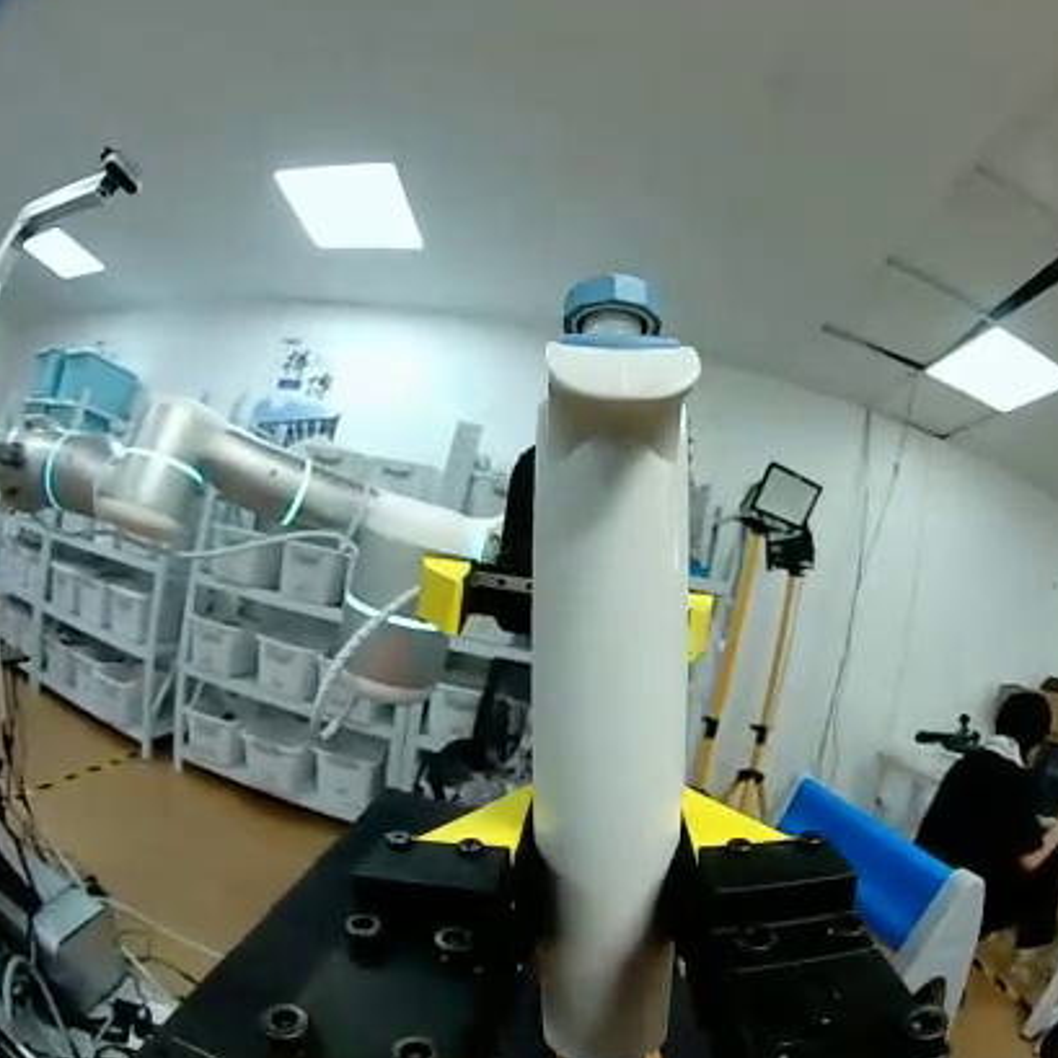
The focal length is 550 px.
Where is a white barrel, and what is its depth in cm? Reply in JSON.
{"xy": [611, 469], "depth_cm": 8.0}
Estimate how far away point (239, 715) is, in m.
2.157
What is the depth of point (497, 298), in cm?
247.3
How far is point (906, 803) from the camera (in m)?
2.526
